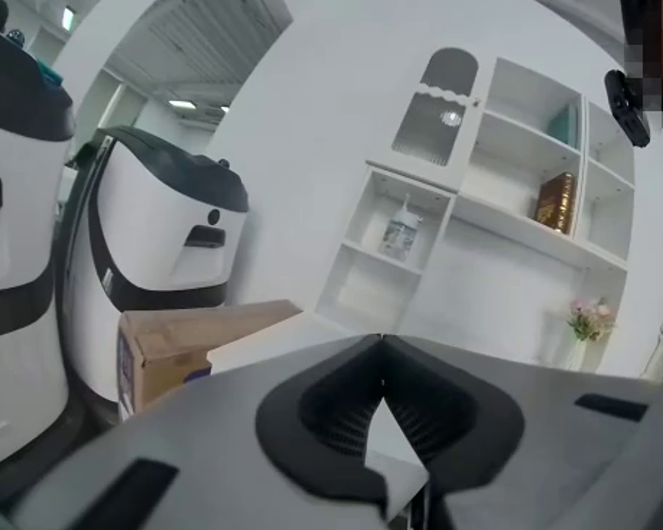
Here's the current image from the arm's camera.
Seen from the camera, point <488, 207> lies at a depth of 51.2 cm.
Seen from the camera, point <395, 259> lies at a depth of 59.7 cm.
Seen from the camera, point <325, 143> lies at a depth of 92.4 cm.
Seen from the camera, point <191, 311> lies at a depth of 58.6 cm.
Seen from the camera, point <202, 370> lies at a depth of 49.5 cm.
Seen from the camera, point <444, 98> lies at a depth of 51.7 cm.
